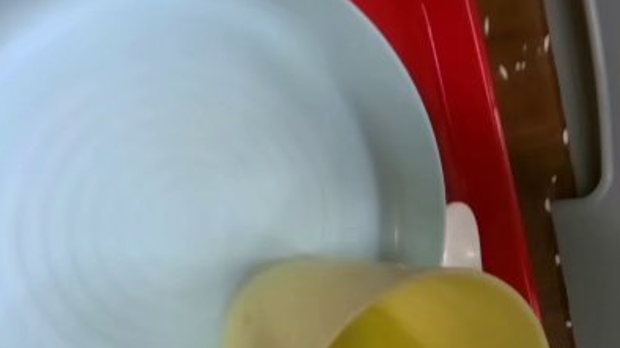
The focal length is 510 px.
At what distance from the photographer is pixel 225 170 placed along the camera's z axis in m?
0.18

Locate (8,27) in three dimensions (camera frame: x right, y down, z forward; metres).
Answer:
(-0.085, -0.041, 0.147)

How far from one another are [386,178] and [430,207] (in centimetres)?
2.0

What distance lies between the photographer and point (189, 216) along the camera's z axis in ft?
0.57

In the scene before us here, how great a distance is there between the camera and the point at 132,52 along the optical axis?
164 millimetres

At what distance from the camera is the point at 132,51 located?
16.4 cm

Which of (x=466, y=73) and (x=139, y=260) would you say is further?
(x=466, y=73)

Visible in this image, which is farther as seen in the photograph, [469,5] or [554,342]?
[554,342]

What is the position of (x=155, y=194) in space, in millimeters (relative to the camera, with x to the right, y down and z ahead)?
(-51, 7, 168)

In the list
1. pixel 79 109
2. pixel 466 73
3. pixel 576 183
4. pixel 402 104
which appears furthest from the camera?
pixel 576 183

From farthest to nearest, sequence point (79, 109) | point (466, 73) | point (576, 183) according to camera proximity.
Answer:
point (576, 183)
point (466, 73)
point (79, 109)

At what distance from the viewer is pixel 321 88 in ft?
0.61

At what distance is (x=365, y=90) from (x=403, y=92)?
1.4 cm

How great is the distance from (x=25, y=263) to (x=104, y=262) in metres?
0.02

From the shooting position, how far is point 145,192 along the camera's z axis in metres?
0.17

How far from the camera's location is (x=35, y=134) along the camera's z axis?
15.5cm

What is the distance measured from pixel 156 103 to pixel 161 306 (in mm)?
67

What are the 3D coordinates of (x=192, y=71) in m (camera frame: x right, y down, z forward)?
(-0.039, -0.034, 0.172)

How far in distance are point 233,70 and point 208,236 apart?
5.8 centimetres

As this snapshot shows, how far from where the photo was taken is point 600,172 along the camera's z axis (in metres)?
0.22

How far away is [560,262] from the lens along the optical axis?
24.4cm

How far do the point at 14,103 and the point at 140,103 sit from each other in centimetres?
3.5

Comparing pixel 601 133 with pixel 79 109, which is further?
pixel 601 133
